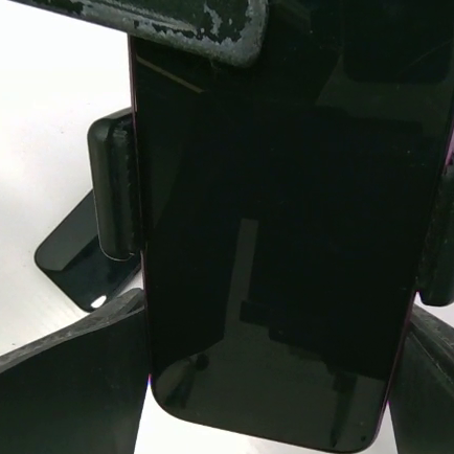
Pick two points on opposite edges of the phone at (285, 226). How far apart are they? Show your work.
True size ≈ 6.5 cm
Edge pixels: (143, 226), (429, 226)
Size in pixels = 429 − 143 = 286 px
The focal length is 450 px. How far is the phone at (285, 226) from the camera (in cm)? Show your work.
Depth = focal length × true size ÷ size in pixels = 450 × 6.5 ÷ 286 = 10.2 cm
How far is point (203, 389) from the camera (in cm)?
12.5
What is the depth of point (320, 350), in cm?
11.5
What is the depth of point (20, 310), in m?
0.331
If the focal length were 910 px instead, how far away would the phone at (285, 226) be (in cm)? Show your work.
Depth = focal length × true size ÷ size in pixels = 910 × 6.5 ÷ 286 = 20.7 cm
